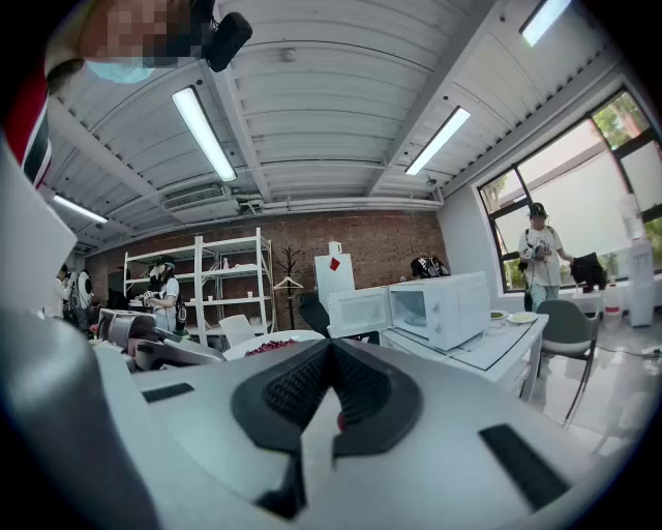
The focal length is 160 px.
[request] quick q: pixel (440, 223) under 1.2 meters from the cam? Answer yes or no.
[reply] no
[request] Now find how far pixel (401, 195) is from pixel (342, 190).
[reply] about 1.31 meters
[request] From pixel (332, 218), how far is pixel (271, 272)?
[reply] about 1.43 meters
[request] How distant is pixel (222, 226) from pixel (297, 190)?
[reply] about 1.52 meters
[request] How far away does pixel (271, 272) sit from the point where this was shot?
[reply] about 2.41 meters
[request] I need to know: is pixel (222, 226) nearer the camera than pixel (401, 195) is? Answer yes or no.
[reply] yes
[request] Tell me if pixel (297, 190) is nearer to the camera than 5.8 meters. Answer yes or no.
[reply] yes
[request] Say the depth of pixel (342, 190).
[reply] about 2.70 meters
